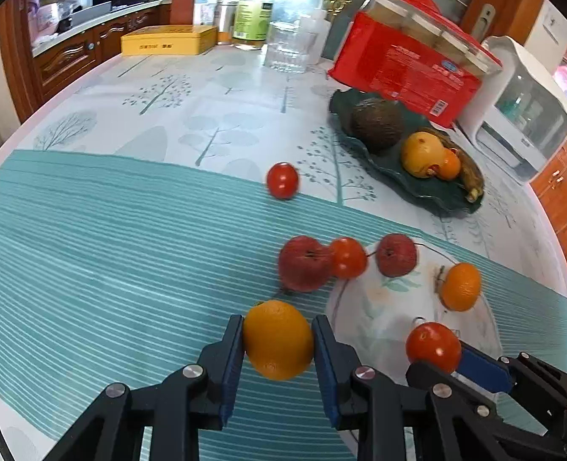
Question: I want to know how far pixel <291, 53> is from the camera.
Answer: ~368 millimetres

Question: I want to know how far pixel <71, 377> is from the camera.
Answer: ~97 millimetres

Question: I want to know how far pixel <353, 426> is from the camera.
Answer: ~61 millimetres

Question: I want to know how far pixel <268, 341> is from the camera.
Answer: ~98 millimetres

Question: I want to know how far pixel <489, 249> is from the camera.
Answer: ~254 millimetres

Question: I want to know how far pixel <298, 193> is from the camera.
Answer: ~218 millimetres

